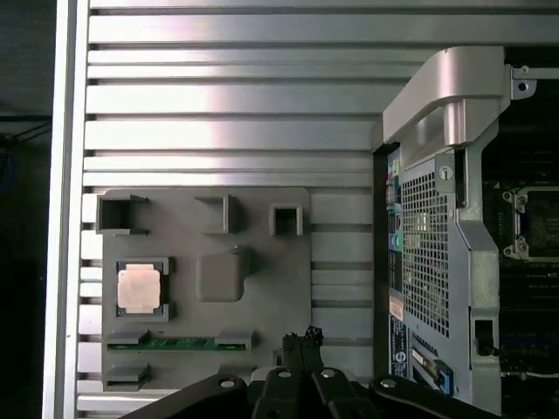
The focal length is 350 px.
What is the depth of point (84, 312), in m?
0.368
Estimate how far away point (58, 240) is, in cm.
37.1
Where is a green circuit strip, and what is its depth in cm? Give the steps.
Pixel: (181, 344)
Endpoints: (109, 344), (230, 344)
Apparent size = 230 − 109 = 121 px
True size ≈ 11.9 cm
Distance from the camera = focal length × true size / apparent size = 350 × 11.9 / 121 = 34.4 cm
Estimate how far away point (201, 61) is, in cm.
37.6
